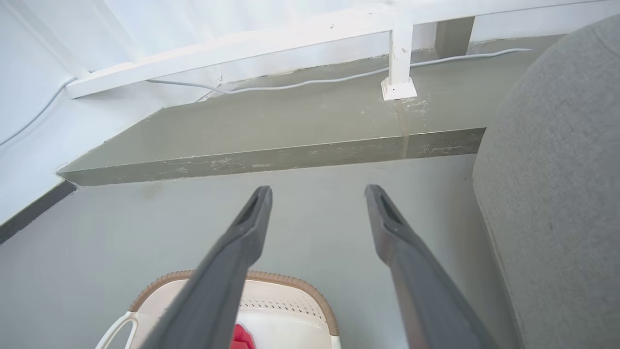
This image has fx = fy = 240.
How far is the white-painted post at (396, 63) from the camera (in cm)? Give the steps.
Physical size ~ 15.5 cm
Edges: (394, 24), (399, 98)
Apparent size = sqrt((399 - 394)**2 + (98 - 24)**2) = 74 px
Distance = focal length * physical size / apparent size = 240 * 15.5 / 74 = 50.3 cm
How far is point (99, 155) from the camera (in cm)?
71.1
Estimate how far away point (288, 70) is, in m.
0.770
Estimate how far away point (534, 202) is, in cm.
20.9
